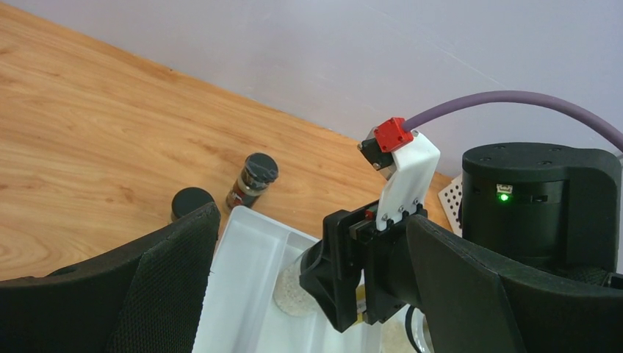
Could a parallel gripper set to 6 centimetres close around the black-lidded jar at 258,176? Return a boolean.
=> True
